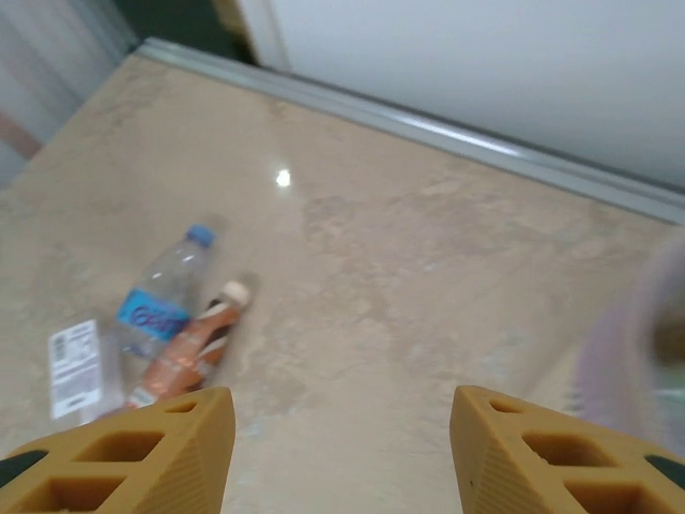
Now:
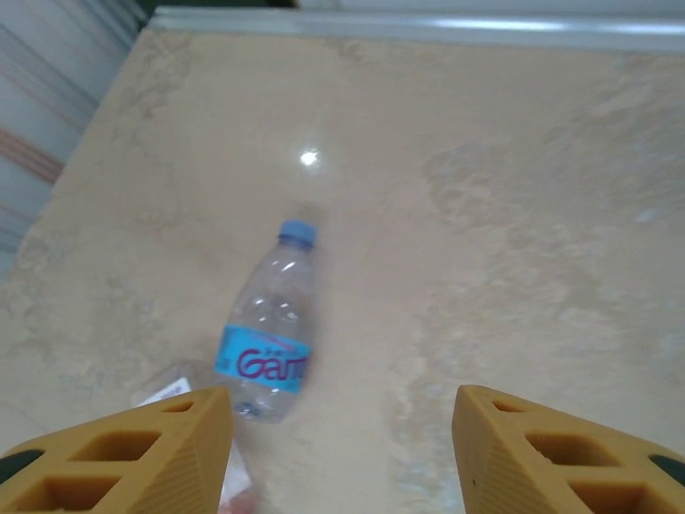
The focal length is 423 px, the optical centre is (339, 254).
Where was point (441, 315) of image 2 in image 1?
[284, 309]
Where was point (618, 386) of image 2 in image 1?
[379, 373]
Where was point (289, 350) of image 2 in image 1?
[171, 312]
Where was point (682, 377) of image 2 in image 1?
[418, 372]
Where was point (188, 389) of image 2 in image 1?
[94, 328]
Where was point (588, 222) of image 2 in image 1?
[395, 264]
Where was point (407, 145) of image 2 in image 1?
[297, 187]
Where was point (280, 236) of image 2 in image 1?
[188, 234]
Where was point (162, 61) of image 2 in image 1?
[139, 82]
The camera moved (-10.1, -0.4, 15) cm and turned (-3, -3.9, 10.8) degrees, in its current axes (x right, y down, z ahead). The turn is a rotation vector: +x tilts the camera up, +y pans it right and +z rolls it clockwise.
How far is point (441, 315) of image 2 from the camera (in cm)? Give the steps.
Match in image 1: (284, 309)
Lens distortion: small
Corrected for the turn = (284, 309) rotated by (3, 3.9, -10.8) degrees = (322, 293)
Disparity in x = 322 − 441 = -119 px
Pixels from centre = 322 − 339 = -17 px
Depth = (focal length × move right − pixels from centre × move ahead) / disparity = (423 × (-10.1) − (-17) × 15) / (-119) = (-4272.3 − (-255)) / (-119) = -4017.3 / (-119) = 33.8 cm
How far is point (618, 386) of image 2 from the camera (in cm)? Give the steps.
Match in image 1: (379, 373)
Lens distortion: small
Corrected for the turn = (379, 373) rotated by (3, 3.9, -10.8) degrees = (427, 338)
Disparity in x = 427 − 618 = -191 px
Pixels from centre = 427 − 339 = 88 px
Depth = (focal length × move right − pixels from centre × move ahead) / disparity = (423 × (-10.1) − 88 × 15) / (-191) = (-4272.3 − 1320) / (-191) = -5592.3 / (-191) = 29.3 cm
